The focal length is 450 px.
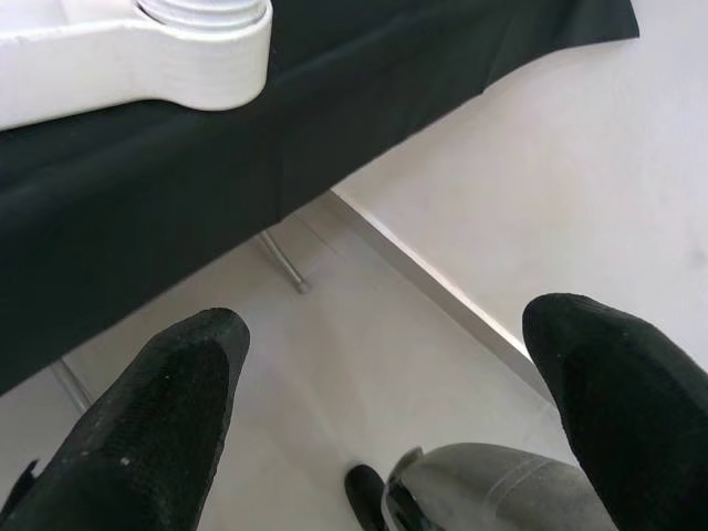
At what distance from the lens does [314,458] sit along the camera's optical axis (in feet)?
2.691

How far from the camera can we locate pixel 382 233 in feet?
3.156

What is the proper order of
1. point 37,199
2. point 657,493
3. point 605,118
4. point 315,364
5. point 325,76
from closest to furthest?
point 657,493
point 37,199
point 325,76
point 605,118
point 315,364

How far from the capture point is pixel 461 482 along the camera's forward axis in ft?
1.091

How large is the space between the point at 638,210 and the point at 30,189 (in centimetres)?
66.0

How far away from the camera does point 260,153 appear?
0.281 m

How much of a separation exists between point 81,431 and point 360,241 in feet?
3.200

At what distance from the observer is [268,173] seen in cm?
30.5

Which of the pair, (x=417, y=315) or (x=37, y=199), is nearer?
(x=37, y=199)

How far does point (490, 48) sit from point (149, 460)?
0.454 meters

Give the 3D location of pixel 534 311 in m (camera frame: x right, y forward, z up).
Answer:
(0.040, 0.100, -0.010)

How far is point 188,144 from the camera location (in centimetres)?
23.4

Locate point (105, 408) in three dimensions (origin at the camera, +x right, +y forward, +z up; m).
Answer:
(-0.037, 0.066, -0.021)

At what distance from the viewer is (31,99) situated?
190mm

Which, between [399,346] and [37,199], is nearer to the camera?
[37,199]

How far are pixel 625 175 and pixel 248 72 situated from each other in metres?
0.539

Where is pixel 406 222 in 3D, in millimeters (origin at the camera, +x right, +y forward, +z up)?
(99, 911, 88)

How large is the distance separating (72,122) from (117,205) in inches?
1.67

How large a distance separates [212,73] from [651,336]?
0.211 metres

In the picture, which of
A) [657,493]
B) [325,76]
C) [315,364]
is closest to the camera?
[657,493]

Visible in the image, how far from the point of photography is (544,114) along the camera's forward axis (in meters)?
0.599

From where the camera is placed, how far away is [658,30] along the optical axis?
472 millimetres
